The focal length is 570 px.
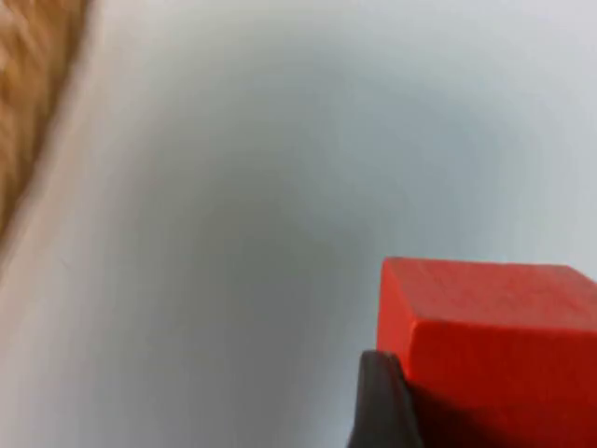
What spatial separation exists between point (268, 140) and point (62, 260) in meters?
0.123

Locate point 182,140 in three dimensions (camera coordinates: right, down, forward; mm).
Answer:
(-61, -53, 301)

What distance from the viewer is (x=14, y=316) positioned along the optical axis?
0.953ft

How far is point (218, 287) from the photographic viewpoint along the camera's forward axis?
296 mm

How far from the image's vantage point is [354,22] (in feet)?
1.007

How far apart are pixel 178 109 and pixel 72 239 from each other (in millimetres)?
87

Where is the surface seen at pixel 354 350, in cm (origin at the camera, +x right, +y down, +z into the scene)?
(2.9, 5.7, 29.5)

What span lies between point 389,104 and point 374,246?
0.077 metres

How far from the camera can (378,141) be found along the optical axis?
0.997ft

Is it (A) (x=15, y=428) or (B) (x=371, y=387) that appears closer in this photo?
(B) (x=371, y=387)

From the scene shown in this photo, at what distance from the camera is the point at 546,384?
104 millimetres

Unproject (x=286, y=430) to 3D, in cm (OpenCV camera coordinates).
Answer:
(-0.5, 9.7, 29.0)

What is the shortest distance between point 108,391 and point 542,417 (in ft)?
0.774

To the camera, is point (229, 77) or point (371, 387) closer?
point (371, 387)

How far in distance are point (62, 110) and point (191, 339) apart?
13.6cm

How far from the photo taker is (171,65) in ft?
0.993

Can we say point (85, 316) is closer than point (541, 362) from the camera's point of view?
No

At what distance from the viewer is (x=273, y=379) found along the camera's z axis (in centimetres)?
29.2

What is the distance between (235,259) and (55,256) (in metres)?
0.092

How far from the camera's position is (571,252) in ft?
0.991

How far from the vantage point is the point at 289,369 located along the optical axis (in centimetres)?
29.3
